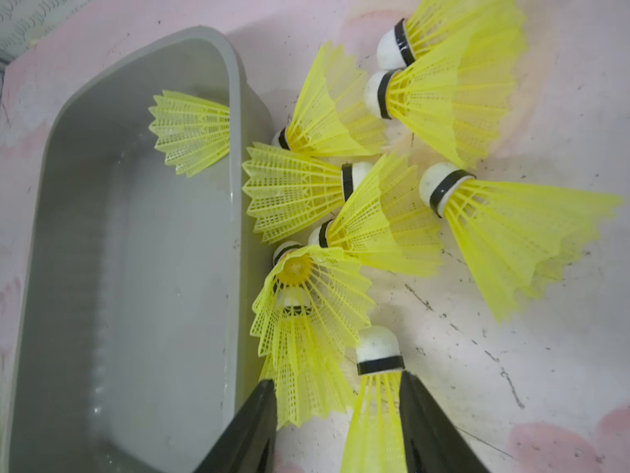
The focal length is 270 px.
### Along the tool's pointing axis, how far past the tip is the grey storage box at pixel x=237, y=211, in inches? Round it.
3 in

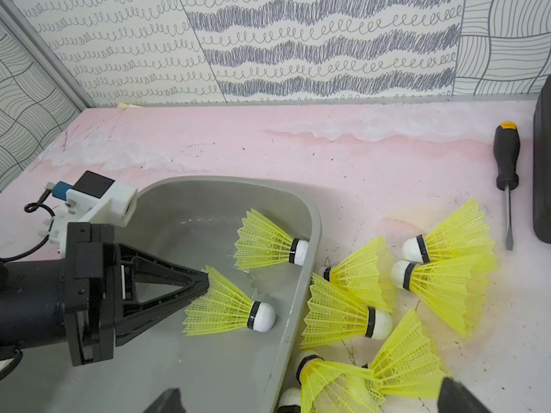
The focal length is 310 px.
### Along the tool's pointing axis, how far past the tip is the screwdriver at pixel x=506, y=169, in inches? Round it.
10 in

